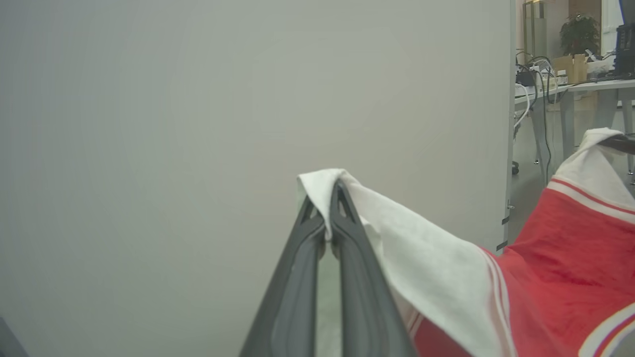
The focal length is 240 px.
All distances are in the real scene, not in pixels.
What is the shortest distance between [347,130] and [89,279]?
52.4cm

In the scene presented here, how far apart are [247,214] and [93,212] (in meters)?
0.237

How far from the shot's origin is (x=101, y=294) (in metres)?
0.398

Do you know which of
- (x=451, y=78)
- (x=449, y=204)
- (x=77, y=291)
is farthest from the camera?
(x=449, y=204)

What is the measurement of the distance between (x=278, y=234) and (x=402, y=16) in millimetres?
500

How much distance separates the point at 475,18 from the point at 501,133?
305 millimetres

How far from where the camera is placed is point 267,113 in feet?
1.389

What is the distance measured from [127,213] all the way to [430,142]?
61.4cm

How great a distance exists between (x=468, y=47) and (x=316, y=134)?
16.38 inches

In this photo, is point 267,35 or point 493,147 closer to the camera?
point 267,35

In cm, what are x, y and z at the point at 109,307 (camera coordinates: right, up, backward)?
(-36.5, -24.2, -40.6)

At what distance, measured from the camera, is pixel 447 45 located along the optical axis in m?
0.524

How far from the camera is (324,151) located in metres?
0.475

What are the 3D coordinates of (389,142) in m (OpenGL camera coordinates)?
(0.158, 0.061, -0.522)

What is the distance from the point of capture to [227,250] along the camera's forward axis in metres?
0.453

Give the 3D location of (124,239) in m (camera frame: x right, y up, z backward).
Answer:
(-0.319, -0.114, -0.391)

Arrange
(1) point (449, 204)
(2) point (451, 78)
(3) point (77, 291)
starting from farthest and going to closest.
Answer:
(1) point (449, 204)
(2) point (451, 78)
(3) point (77, 291)

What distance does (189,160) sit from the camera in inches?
15.65

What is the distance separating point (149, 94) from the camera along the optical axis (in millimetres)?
358

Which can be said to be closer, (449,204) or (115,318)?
(115,318)

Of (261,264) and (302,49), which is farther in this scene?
(261,264)

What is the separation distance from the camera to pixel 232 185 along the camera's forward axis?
430 mm

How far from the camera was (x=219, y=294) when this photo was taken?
18.31 inches
